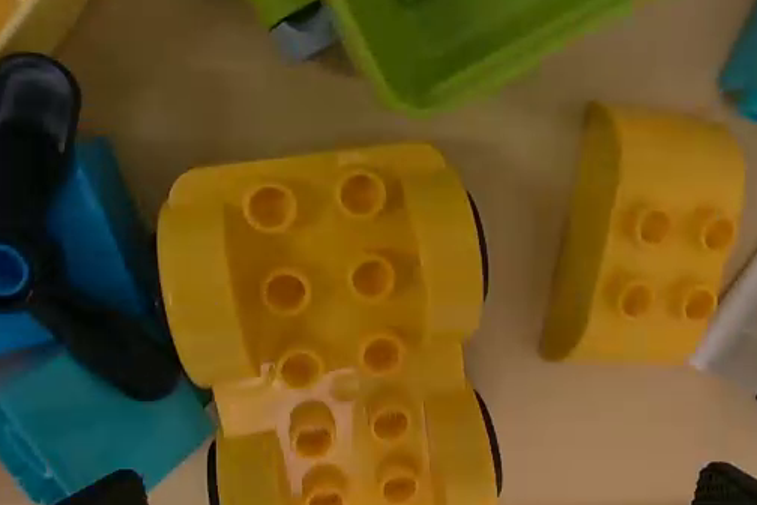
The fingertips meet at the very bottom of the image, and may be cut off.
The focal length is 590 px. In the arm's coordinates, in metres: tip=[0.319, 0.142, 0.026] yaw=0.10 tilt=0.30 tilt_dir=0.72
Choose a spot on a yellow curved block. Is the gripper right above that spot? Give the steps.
Yellow curved block: at (670, 236)
Spot straight below the gripper: (385, 408)
Error right in the picture: about 0.064 m
Error up in the picture: about 0.034 m
Picture right, in the arm's axes = (cos(yaw), sin(yaw)) = (cos(0.10), sin(0.10)) = (0.995, 0.100)
Picture up, in the arm's axes = (-sin(yaw), cos(yaw)) = (-0.100, 0.995)
Move = error right * picture right + error up * picture up = 0.064 * (0.995, 0.100) + 0.034 * (-0.100, 0.995) = (0.060, 0.040) m
Goal = tip + move = (0.319, 0.142) + (0.060, 0.040) = (0.379, 0.182) m
Distance to move = sqrt(0.060^2 + 0.040^2) = 0.072 m
Lined up (within 0.02 m)? 0.072 >= 0.02, so no
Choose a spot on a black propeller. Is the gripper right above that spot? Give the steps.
Black propeller: at (30, 208)
Spot straight below the gripper: (385, 408)
Error right in the picture: about -0.059 m
Error up in the picture: about 0.046 m
Picture right, in the arm's axes = (cos(yaw), sin(yaw)) = (cos(0.10), sin(0.10)) = (0.995, 0.100)
Picture up, in the arm's axes = (-sin(yaw), cos(yaw)) = (-0.100, 0.995)
Move = error right * picture right + error up * picture up = -0.059 * (0.995, 0.100) + 0.046 * (-0.100, 0.995) = (-0.063, 0.040) m
Goal = tip + move = (0.319, 0.142) + (-0.063, 0.040) = (0.256, 0.182) m
Distance to move = sqrt((-0.063)^2 + 0.040^2) = 0.075 m
Lined up (within 0.02 m)? 0.075 >= 0.02, so no
